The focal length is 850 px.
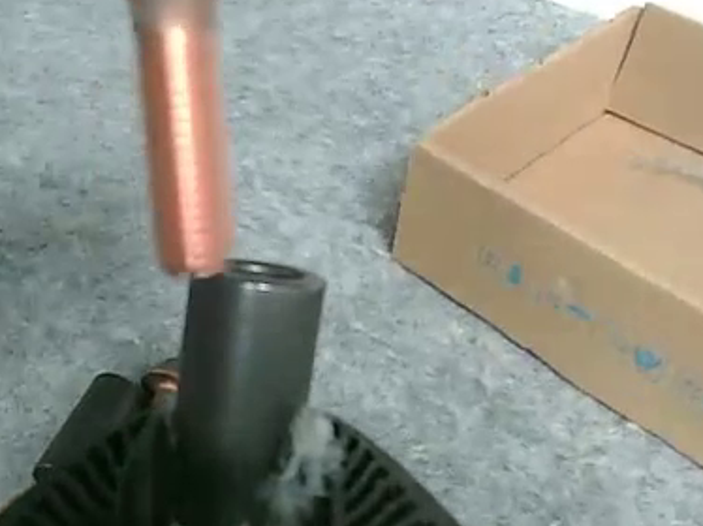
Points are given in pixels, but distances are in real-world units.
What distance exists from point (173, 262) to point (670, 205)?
0.930 ft

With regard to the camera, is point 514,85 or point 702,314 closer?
point 702,314

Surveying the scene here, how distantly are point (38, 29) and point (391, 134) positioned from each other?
0.592 ft

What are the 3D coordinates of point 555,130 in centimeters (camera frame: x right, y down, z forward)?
(8.0, -5.2, 34.5)

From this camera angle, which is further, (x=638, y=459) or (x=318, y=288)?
(x=638, y=459)

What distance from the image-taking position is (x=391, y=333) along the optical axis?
27.0 cm

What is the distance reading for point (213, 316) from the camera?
0.363 feet

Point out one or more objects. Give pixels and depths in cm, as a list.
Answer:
- dark sleeve [247,365]: 11.1 cm

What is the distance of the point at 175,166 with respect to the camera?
3.37 inches

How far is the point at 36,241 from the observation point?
0.287m

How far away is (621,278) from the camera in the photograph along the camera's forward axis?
233 mm

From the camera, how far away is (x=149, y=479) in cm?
10.7

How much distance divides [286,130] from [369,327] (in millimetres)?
116

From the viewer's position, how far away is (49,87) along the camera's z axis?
14.14 inches

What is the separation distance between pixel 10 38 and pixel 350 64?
16.0cm

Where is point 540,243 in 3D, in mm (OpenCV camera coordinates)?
(53, -6, 244)

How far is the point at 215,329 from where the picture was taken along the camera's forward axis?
0.111 meters

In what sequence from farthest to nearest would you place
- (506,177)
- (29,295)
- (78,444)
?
(506,177)
(29,295)
(78,444)
